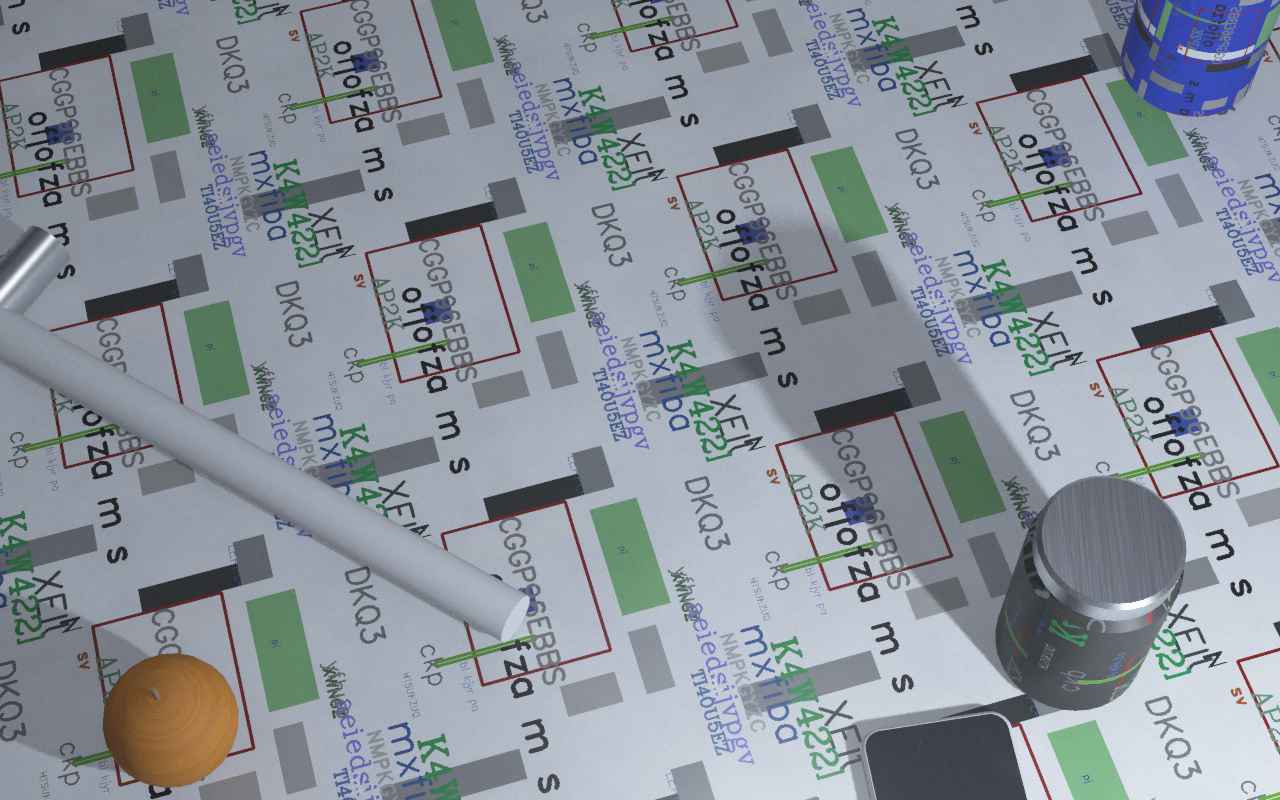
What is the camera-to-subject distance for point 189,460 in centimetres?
101.0

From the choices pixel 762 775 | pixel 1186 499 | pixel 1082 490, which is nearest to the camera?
pixel 1082 490

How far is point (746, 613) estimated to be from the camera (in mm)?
984

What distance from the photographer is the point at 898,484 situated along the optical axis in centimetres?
101.7

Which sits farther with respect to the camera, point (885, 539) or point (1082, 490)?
point (885, 539)

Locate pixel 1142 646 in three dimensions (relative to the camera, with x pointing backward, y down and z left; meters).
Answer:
(-0.900, 0.107, -0.219)

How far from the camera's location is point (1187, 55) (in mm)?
1078

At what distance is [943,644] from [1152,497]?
14.0 cm

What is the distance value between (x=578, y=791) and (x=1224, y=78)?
0.51 meters

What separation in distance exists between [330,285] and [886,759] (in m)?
0.38

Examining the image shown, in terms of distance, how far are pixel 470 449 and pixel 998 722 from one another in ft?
0.95

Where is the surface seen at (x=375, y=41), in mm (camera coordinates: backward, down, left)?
(-1159, -201, 148)

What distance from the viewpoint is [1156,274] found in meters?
1.07

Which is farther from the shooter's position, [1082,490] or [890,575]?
[890,575]

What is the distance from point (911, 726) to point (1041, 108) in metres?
0.37

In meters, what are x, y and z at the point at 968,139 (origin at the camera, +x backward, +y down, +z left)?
(-1.120, -0.141, -0.178)

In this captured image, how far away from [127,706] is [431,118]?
381 millimetres

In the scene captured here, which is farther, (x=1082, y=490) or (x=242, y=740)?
(x=242, y=740)

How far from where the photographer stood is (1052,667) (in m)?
0.92

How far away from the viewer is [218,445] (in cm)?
100.4

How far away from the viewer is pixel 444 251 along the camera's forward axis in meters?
1.09

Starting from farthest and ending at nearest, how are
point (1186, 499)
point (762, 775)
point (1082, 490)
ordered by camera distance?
point (1186, 499) → point (762, 775) → point (1082, 490)

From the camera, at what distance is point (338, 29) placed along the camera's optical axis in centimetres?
116.4
